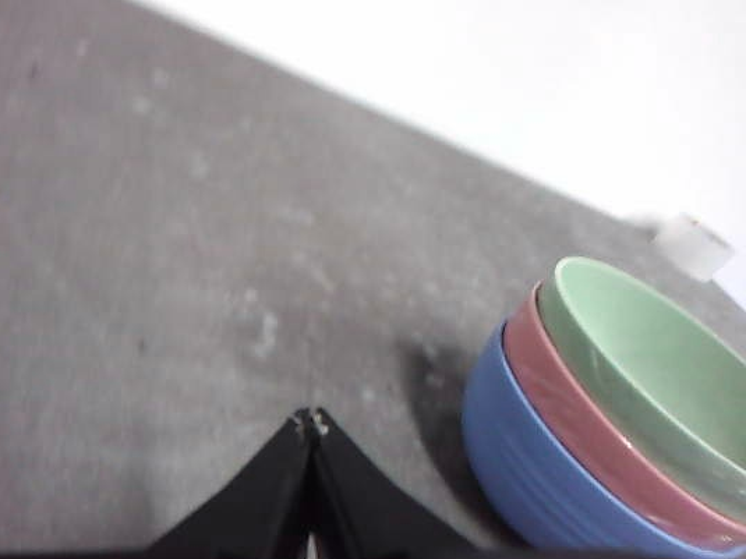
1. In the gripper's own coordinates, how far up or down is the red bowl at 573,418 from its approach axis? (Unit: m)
down 0.064
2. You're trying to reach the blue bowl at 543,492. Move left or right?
right
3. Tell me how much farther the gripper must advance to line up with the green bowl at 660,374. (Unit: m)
0.224
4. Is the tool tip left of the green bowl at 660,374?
yes
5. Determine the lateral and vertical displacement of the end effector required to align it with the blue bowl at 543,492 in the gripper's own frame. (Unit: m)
right 0.098, down 0.100
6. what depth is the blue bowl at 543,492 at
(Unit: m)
0.271
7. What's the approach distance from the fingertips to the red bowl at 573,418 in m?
0.121
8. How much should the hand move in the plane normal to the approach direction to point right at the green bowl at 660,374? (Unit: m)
right 0.200, down 0.096
